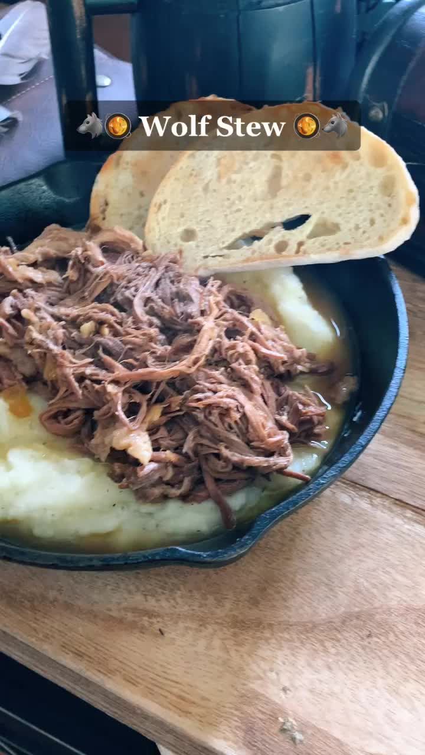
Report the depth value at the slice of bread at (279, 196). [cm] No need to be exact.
47cm
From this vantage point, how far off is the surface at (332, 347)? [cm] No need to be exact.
45cm
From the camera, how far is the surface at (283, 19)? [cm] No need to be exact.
45cm
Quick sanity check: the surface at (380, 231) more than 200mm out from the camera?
yes
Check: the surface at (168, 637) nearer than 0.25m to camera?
no
